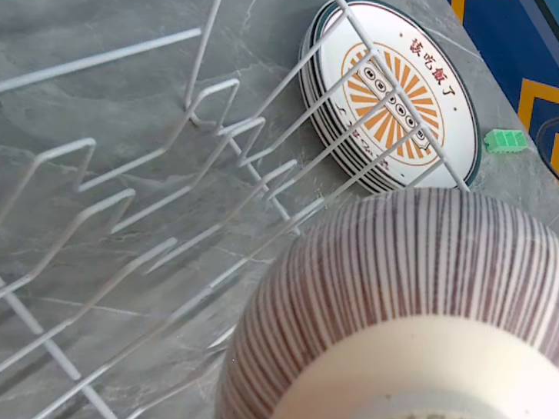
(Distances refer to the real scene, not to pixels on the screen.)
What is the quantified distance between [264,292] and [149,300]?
8.46 inches

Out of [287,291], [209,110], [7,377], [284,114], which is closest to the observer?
[287,291]

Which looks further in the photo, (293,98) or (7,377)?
(293,98)

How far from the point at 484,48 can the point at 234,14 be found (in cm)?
38.7

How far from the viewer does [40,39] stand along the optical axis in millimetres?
355

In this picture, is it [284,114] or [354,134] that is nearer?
[354,134]

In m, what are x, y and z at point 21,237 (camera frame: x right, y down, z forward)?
(-0.122, 0.014, 0.309)

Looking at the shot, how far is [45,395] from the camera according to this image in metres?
0.285

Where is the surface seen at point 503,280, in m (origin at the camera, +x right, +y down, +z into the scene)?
(0.047, 0.014, 0.100)

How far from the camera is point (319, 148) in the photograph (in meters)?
0.425

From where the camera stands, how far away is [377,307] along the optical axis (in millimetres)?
104

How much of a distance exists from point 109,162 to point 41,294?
0.081 metres

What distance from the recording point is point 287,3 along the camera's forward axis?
469 millimetres

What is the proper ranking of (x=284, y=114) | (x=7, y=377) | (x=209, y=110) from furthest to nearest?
(x=284, y=114) → (x=209, y=110) → (x=7, y=377)

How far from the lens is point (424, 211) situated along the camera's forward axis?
11.3 cm

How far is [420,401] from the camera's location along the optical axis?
0.085 m

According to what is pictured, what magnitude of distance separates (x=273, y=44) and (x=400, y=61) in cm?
11.6

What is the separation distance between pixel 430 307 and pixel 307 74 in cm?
32.5

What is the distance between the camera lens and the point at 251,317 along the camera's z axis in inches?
4.72

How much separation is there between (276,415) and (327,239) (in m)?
0.036

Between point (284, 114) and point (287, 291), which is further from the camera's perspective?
point (284, 114)

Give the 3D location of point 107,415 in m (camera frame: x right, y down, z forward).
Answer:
(-0.078, 0.095, 0.283)

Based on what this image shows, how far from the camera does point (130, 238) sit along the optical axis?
0.332 meters
